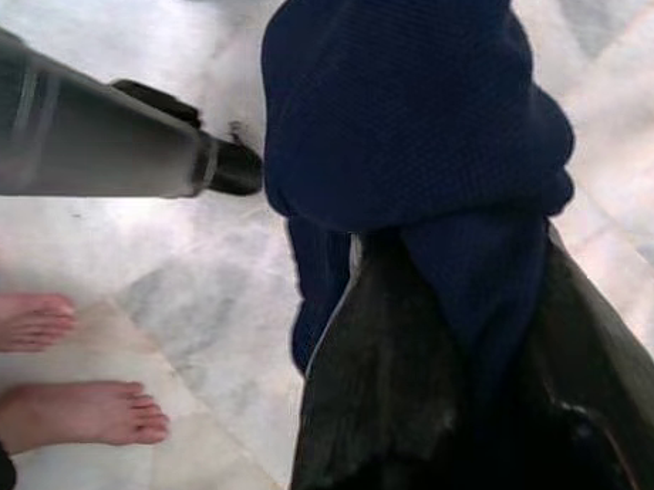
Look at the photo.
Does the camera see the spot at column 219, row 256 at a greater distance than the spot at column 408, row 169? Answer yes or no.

Yes

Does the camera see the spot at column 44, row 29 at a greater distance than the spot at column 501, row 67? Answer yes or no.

Yes

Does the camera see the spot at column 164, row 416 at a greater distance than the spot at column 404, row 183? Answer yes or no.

Yes

